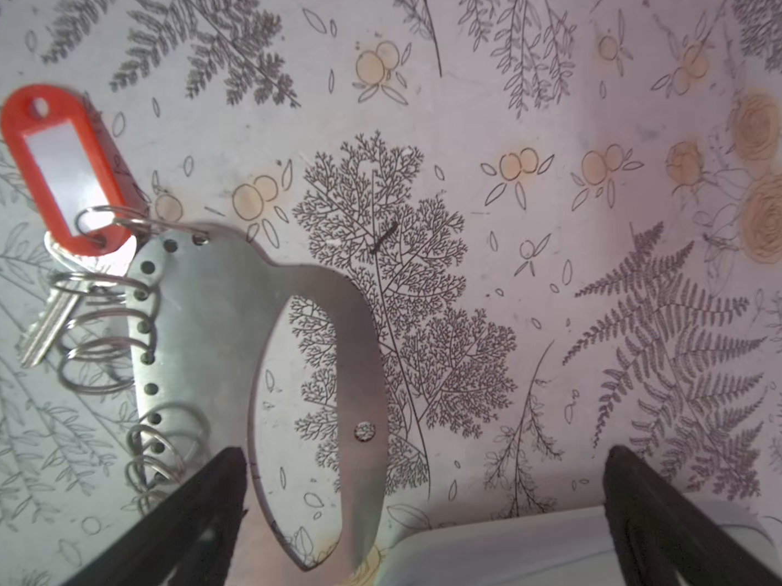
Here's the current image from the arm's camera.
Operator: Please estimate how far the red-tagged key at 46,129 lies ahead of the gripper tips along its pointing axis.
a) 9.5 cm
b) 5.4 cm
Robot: b
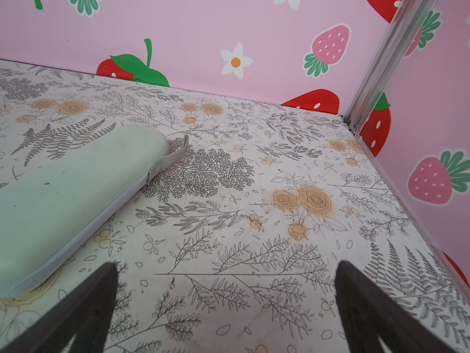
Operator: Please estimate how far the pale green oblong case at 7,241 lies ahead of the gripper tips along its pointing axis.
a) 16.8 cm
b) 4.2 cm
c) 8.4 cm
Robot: b
